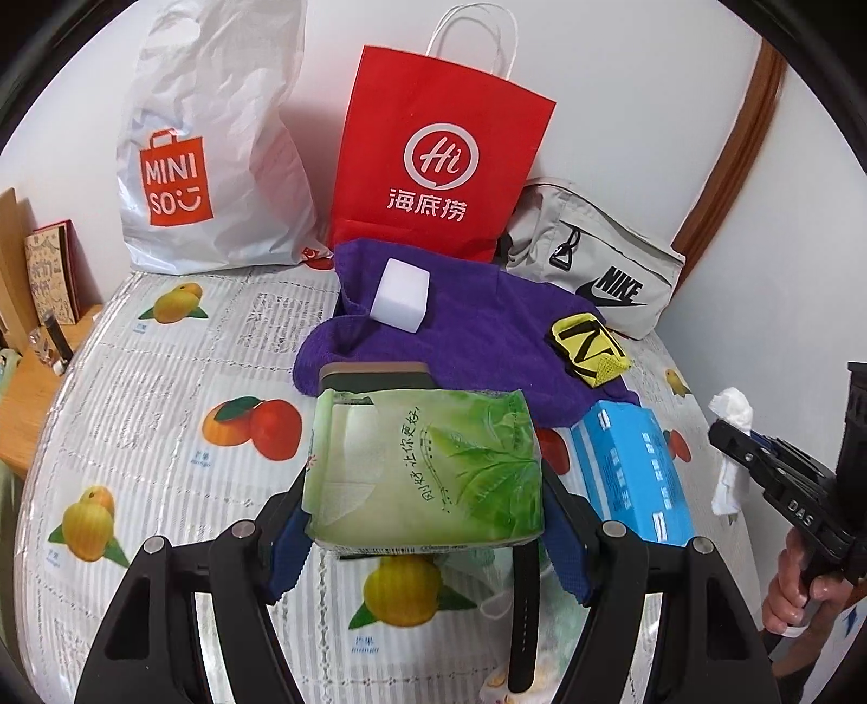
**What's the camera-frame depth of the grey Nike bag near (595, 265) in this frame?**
~417mm

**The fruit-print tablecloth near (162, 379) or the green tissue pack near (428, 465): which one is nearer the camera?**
The green tissue pack

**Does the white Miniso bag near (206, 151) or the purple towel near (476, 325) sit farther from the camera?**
The purple towel

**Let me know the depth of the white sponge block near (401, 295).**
~322mm

